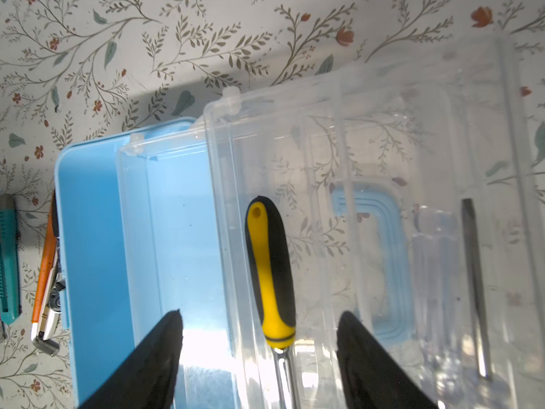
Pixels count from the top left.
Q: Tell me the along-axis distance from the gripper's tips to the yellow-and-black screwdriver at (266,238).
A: 3.0cm.
